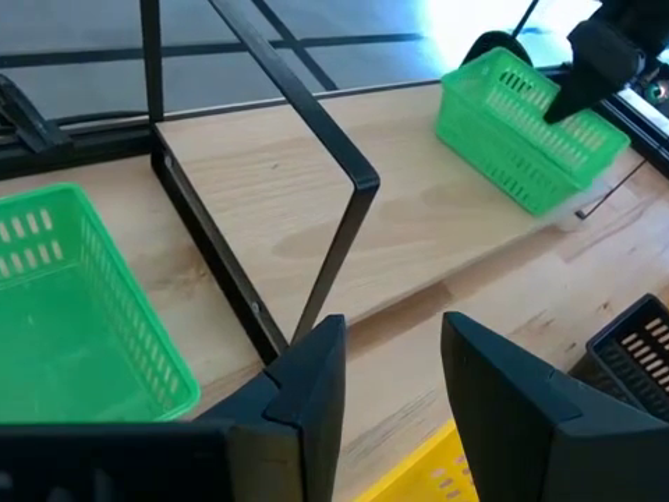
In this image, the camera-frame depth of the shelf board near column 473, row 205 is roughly 0.381 m.
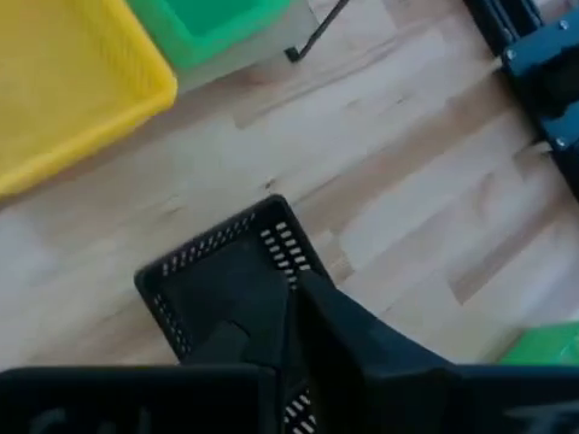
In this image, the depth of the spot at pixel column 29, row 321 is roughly 0.244 m.
